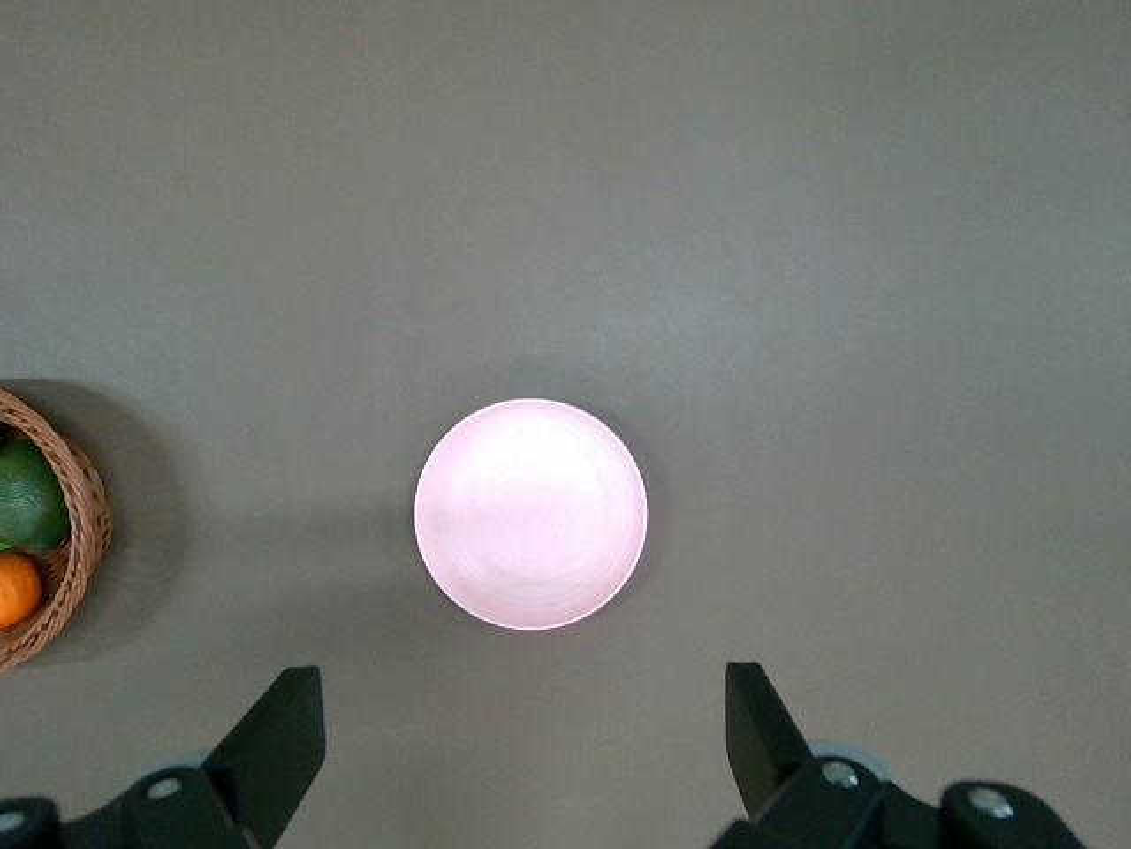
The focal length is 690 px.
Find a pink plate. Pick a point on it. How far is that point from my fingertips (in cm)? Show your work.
Where the fingertips would meet: pixel (524, 676), depth ≈ 16.4 cm
Pink plate: pixel (531, 513), depth ≈ 59.0 cm
Ahead = object depth − fingertip depth = 59.0 − 16.4 = 42.6 cm
Right of the fingertips ≈ -2.3 cm
Down from the fingertips ≈ 1.5 cm
Total distance = √(ahead² + right² + down²) = √(42.6² + (-2.3)² + 1.5²) = 42.7 cm
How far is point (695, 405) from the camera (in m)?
0.595
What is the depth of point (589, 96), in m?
0.584
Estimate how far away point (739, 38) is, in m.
0.583
